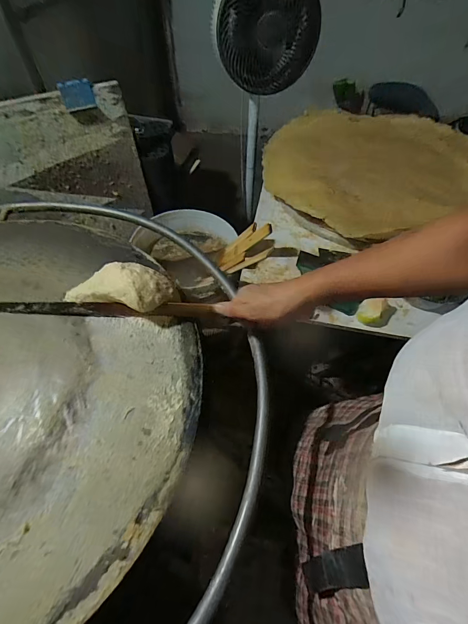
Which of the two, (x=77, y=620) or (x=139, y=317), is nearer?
(x=77, y=620)

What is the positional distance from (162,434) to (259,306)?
20.4cm

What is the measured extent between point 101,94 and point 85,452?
2.547 feet

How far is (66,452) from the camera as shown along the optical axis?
402 mm

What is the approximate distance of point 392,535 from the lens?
17.8cm

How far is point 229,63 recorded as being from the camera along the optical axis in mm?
934

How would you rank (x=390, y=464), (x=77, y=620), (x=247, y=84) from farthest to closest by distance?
(x=247, y=84)
(x=77, y=620)
(x=390, y=464)

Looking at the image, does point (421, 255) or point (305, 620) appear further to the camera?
point (305, 620)

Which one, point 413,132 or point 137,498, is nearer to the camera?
point 137,498

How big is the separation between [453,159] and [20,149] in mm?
1171

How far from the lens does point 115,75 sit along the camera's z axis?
2101 millimetres

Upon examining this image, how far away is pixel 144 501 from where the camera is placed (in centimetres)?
37.6

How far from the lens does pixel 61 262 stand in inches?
22.35

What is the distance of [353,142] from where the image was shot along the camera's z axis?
1.07m

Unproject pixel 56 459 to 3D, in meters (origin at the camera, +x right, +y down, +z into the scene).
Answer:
(-0.213, 0.176, 0.397)

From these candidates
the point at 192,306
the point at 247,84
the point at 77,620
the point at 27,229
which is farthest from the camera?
the point at 247,84

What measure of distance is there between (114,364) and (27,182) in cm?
62.8

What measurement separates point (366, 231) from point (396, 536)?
764 mm

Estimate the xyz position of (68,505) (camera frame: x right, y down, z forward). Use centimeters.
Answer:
(-18.5, 21.6, 37.0)

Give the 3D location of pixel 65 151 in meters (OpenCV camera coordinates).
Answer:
(-0.414, -0.394, 0.814)

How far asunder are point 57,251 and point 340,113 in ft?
3.38

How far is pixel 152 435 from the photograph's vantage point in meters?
0.41

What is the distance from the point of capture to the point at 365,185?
0.95m
